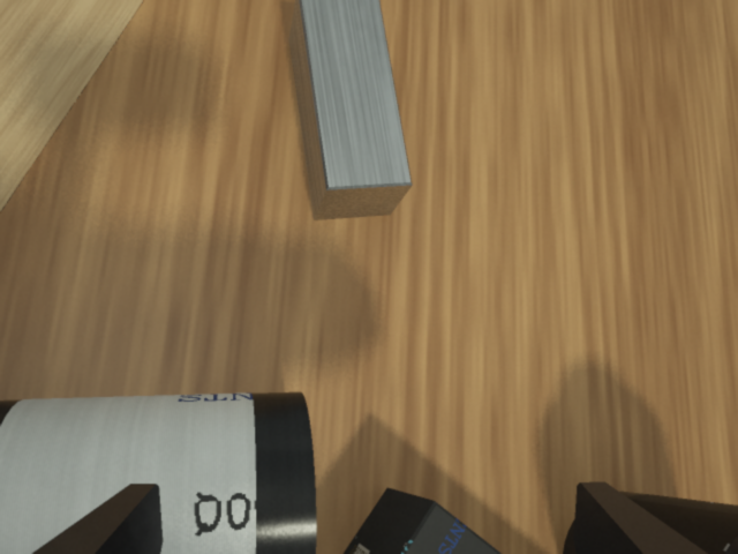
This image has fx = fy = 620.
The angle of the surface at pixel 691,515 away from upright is 0°.
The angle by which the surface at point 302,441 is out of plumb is 60°.
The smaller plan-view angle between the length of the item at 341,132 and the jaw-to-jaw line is 81°.
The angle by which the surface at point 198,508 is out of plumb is 89°.
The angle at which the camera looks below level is 71°.
